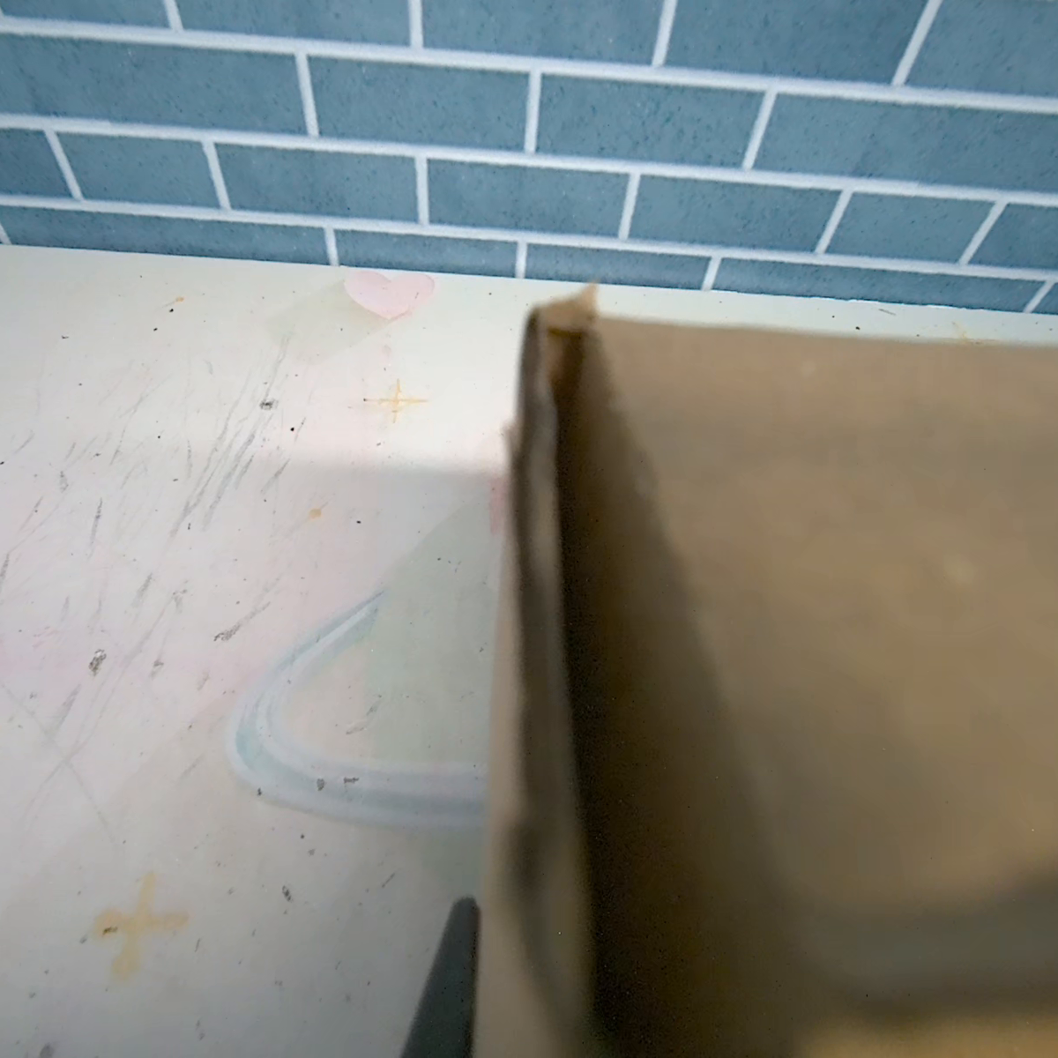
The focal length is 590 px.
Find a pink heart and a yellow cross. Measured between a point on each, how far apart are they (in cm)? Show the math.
Pink heart: at (386, 295), depth ≈ 34.8 cm
Yellow cross: at (133, 923), depth ≈ 16.3 cm
Gap across the image ≈ 24.5 cm
Depth gap = 34.8 - 16.3 = 18.5 cm
Total distance = √(gap across the image² + depth gap²) = √(24.5² + 18.5²) = 30.7 cm
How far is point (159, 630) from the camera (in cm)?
21.6
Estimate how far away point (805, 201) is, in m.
0.359
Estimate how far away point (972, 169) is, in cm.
34.3
